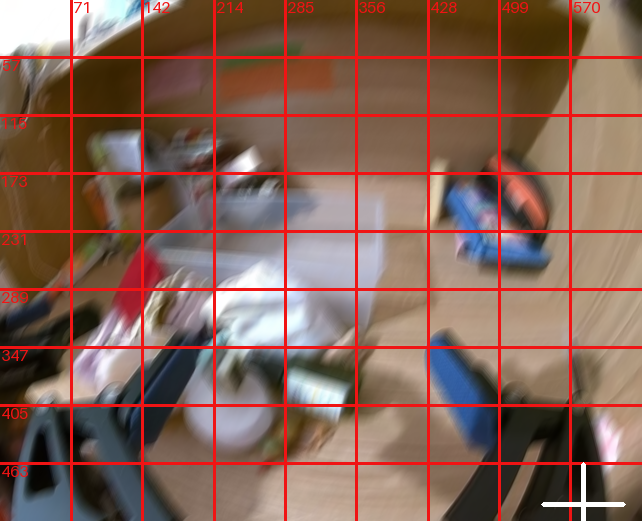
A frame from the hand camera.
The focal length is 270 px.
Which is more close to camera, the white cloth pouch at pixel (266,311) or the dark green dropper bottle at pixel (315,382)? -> the dark green dropper bottle
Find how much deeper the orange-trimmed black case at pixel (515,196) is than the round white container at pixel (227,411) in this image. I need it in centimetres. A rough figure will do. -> 12 cm
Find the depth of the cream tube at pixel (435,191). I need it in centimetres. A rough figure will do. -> 40 cm
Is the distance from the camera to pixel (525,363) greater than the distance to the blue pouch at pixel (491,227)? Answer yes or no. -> no
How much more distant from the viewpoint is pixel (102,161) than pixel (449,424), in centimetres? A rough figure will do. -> 15 cm
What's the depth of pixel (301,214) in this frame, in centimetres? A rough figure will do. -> 37 cm
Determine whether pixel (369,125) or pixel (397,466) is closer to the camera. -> pixel (397,466)
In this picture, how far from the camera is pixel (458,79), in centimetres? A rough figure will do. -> 33 cm
